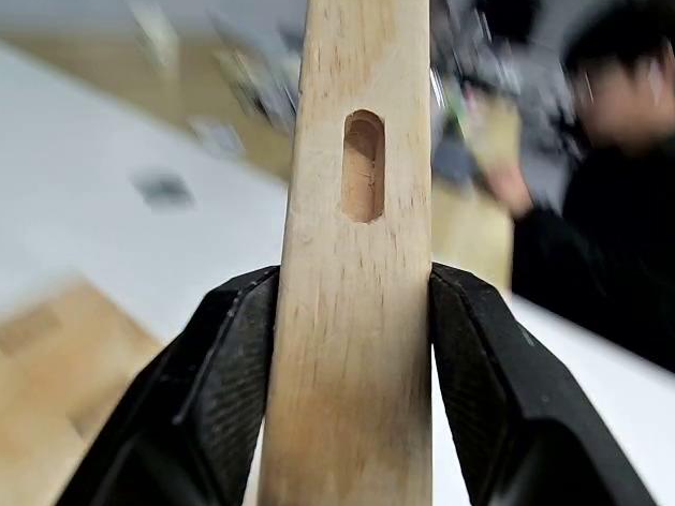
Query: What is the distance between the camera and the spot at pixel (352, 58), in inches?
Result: 4.2 inches.
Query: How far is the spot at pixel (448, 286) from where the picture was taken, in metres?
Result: 0.076 metres.
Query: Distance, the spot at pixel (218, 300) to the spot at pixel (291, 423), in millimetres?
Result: 33 millimetres.
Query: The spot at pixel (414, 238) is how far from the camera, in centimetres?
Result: 9.0 centimetres.
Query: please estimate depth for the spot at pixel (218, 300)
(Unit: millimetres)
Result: 68 millimetres.
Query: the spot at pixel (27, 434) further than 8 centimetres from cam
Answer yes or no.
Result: Yes.
